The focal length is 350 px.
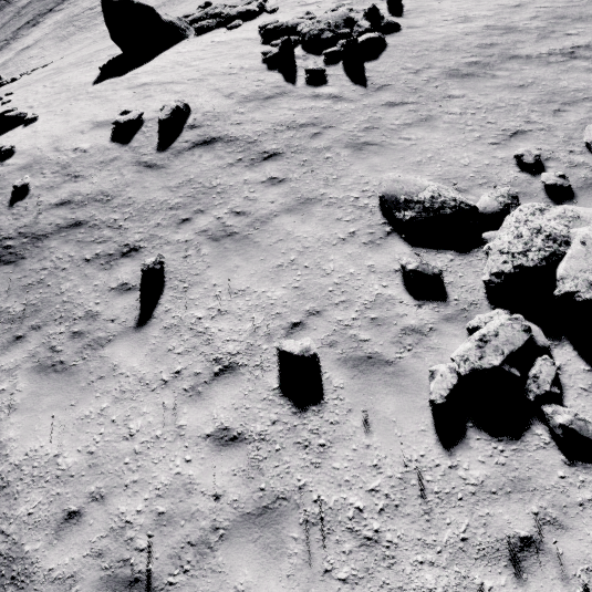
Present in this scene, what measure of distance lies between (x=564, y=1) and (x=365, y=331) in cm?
1440

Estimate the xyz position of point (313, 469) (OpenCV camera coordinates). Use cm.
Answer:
(25, 239, 495)

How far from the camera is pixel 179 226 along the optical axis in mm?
8338

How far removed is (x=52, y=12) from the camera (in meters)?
59.2

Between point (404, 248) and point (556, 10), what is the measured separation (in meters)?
11.7

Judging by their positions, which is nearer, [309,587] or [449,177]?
[309,587]

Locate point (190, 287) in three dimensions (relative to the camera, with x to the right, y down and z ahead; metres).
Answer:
(-2.13, -0.19, 7.27)

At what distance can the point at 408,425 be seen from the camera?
5.03 m

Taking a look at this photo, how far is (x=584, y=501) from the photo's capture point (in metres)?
4.22

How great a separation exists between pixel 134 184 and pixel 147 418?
6.53 metres

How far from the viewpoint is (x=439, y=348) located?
5540mm

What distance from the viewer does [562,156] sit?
7.54 metres

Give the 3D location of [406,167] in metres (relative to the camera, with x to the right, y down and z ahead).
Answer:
(2.59, -3.00, 8.10)

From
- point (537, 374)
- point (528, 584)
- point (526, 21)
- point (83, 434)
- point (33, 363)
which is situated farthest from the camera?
point (526, 21)

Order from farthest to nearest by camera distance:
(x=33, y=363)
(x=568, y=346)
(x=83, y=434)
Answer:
(x=33, y=363) → (x=83, y=434) → (x=568, y=346)

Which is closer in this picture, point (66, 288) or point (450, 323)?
point (450, 323)

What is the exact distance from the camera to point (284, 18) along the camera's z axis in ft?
51.9

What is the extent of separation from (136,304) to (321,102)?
775cm

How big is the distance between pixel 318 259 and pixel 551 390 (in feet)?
13.9

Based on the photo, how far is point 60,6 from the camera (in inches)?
2333

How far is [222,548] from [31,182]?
442 inches

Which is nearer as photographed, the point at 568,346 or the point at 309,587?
the point at 309,587

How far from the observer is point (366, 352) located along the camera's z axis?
5719 mm
